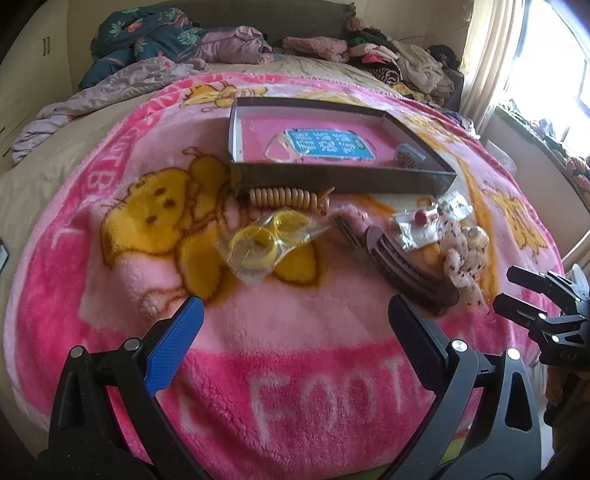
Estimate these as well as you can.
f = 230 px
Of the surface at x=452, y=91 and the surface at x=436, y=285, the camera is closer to the surface at x=436, y=285.
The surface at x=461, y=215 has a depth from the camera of 25 centimetres.
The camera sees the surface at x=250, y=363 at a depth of 13 centimetres.
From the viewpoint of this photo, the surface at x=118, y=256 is 14 centimetres away.
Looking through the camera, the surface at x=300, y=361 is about 13 centimetres away.
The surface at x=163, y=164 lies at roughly 24 centimetres from the camera.
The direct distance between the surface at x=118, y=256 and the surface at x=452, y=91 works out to 217 centimetres.
